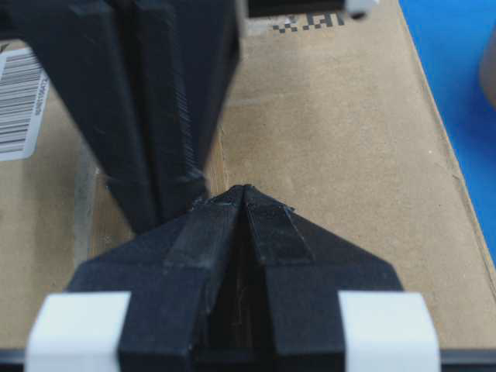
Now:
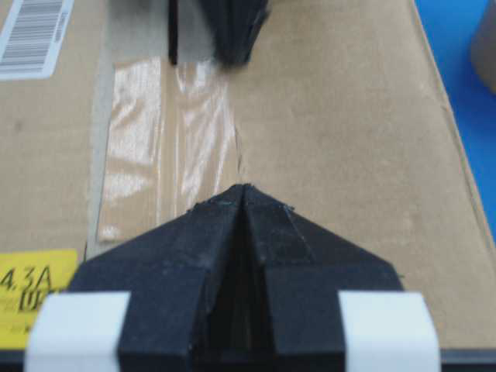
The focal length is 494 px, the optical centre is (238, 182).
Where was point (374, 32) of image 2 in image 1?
[376, 92]
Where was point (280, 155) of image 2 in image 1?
hidden
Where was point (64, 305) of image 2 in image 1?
on the gripper
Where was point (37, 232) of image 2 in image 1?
hidden
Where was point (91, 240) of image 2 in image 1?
hidden
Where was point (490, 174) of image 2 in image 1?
out of view
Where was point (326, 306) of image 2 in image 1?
on the gripper
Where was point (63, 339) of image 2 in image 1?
on the gripper
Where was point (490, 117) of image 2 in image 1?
out of view
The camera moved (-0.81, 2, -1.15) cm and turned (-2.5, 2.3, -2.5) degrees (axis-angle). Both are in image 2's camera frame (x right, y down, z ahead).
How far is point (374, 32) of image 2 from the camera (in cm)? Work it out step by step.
In image 1: (376, 92)
Lens distortion: small
With the camera's turn undone = (376, 92) rotated by (2.5, -2.3, 2.5) degrees = (360, 76)
Shift in y = 76 − 32 = 44 px
Pixels from centre = 76 − 182 = -106 px
Depth = (focal length × move down − pixels from centre × move ahead) / shift = (494 × 2 − (-106) × (-1.15)) / 44 = (988 − 121.9) / 44 = 866.1 / 44 = 19.7 cm
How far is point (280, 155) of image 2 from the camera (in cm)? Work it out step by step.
In image 1: hidden, so can't triangulate
Estimated depth ≈ 17.0 cm
